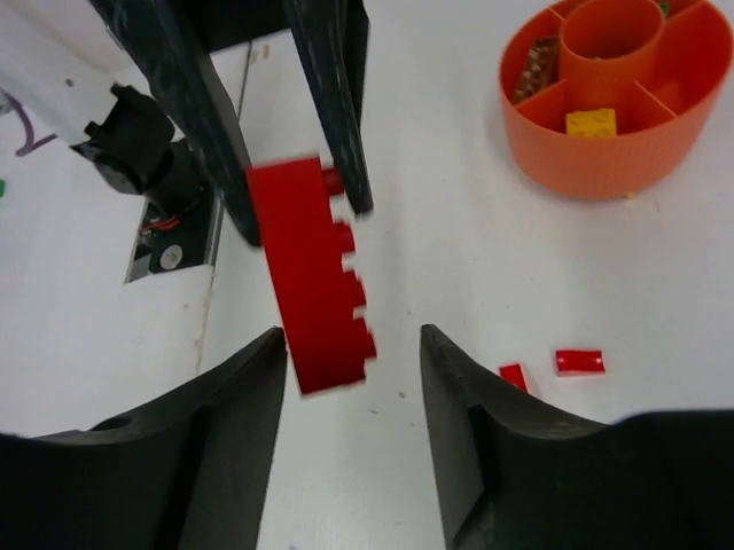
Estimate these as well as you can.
[INFO] the spot at pixel (398, 268) z-depth: 41.4 cm
[INFO] the spot at pixel (283, 464) ↔ the spot at pixel (398, 268) distance: 19.4 cm
[INFO] range to the spot at pixel (283, 464): 37.5 cm
[INFO] the spot at pixel (490, 527) camera distance: 7.0 cm
[INFO] viewer distance to the spot at pixel (251, 434): 10.5 cm
